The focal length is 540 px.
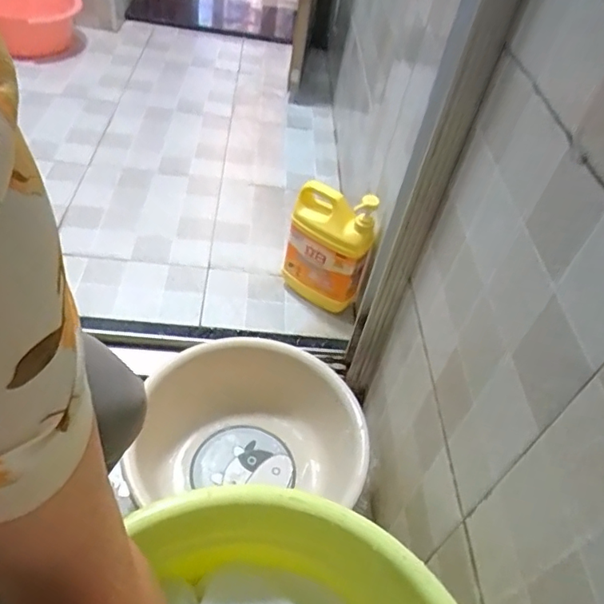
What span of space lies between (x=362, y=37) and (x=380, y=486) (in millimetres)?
1250

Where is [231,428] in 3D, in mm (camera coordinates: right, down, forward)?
(-110, 197, 840)

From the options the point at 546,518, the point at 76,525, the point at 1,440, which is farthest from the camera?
the point at 546,518

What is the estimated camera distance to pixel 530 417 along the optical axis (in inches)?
15.76

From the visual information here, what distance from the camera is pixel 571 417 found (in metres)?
0.353

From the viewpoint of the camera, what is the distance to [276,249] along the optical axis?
1.079 metres

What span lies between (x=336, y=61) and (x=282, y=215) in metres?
0.849

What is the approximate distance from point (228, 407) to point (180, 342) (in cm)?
12.7

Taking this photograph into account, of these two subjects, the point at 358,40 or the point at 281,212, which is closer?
the point at 281,212

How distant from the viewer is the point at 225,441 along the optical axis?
2.677ft

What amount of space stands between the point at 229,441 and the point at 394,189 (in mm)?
683

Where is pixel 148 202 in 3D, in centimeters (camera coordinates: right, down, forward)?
(-33.6, -21.7, 117.9)

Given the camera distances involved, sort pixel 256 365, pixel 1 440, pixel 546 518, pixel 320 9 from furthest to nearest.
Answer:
pixel 320 9 > pixel 256 365 > pixel 546 518 > pixel 1 440

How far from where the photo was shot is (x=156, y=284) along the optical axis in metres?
0.987

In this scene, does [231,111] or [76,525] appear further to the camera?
[231,111]

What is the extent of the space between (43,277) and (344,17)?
179.9cm

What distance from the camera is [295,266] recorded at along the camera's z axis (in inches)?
38.10

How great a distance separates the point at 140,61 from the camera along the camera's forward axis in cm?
169.5

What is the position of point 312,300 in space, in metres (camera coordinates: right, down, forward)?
(0.020, -0.002, 0.999)

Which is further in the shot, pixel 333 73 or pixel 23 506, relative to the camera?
pixel 333 73

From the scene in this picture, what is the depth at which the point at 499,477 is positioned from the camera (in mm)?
446

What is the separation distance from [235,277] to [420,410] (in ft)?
1.654

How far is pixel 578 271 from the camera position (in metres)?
0.367
